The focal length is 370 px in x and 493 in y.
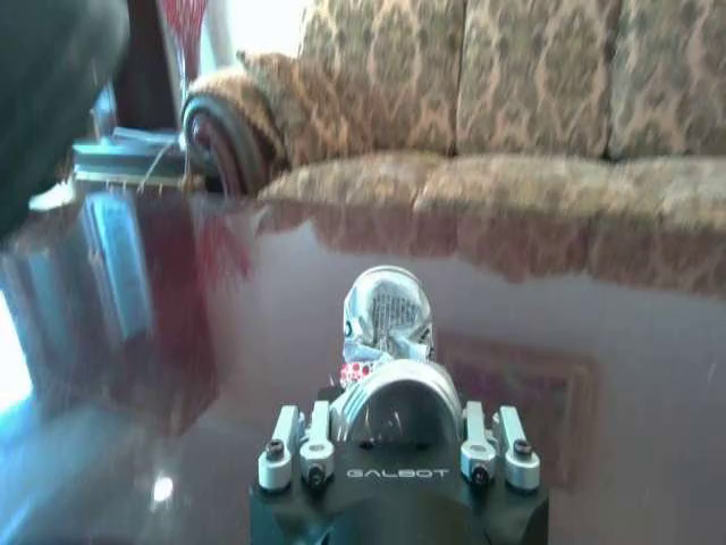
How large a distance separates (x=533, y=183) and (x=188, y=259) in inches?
31.96

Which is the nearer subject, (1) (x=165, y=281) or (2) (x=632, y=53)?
(1) (x=165, y=281)

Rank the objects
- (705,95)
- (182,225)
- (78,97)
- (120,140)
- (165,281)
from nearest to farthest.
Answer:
(78,97), (165,281), (182,225), (705,95), (120,140)

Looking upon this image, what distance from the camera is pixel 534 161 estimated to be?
3.936 feet

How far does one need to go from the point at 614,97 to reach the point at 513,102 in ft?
1.092

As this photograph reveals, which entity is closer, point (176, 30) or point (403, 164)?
point (403, 164)

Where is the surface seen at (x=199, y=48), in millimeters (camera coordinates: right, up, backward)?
(-977, 1004, -2129)

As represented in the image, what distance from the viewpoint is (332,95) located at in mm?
1496

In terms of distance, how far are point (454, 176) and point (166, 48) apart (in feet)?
7.338

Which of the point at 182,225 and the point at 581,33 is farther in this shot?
the point at 581,33

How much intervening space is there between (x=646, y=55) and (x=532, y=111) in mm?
360

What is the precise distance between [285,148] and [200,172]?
0.346 meters

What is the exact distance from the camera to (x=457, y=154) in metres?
1.511

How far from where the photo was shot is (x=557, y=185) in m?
0.917

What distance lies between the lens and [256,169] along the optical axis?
125.5 cm

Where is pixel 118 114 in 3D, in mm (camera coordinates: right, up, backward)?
(-1466, 728, -2155)

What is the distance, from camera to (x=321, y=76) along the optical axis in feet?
4.933

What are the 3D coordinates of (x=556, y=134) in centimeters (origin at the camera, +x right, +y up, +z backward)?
(69.7, 40.0, -135.8)

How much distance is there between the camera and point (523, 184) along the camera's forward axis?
0.947 meters

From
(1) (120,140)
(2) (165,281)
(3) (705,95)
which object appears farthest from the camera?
(1) (120,140)

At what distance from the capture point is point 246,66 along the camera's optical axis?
133.0cm

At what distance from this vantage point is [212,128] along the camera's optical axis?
1.244 metres

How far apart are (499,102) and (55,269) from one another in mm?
1405
